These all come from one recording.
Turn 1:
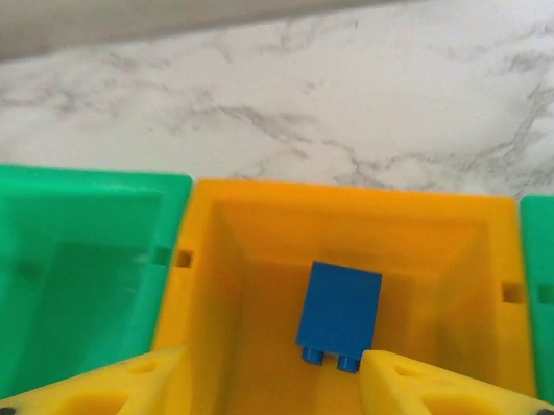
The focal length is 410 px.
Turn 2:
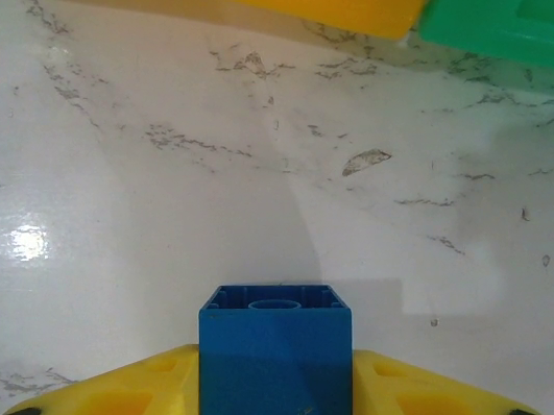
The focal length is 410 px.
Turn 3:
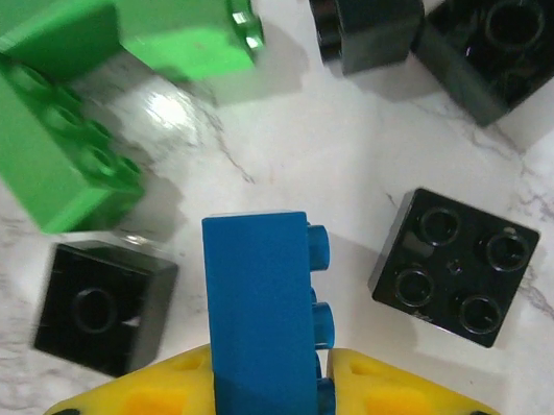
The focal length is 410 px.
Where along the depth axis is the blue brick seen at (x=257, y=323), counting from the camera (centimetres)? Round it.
7 cm
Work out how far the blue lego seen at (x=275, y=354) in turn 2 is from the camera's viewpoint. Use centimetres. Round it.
8 cm
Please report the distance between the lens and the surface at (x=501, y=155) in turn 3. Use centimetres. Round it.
12 cm
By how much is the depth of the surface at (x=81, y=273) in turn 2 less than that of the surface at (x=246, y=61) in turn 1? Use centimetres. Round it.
17 cm
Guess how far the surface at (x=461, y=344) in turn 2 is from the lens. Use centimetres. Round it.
12 cm
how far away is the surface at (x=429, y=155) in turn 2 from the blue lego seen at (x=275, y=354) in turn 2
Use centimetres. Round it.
7 cm
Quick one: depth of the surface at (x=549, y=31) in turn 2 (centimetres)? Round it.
8 cm
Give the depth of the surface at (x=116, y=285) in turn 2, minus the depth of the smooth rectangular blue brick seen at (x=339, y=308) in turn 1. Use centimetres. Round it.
-6 cm
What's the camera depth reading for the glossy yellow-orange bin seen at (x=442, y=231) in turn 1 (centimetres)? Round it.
16 cm
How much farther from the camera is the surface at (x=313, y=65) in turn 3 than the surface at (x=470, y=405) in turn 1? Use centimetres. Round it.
6 cm
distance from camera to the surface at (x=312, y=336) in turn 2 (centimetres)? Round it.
8 cm
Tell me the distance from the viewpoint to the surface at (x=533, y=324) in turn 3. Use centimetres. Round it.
12 cm
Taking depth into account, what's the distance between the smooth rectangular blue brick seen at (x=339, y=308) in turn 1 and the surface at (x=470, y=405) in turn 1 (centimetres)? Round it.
11 cm
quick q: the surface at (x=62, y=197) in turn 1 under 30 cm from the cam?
yep
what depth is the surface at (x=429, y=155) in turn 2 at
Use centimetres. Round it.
12 cm
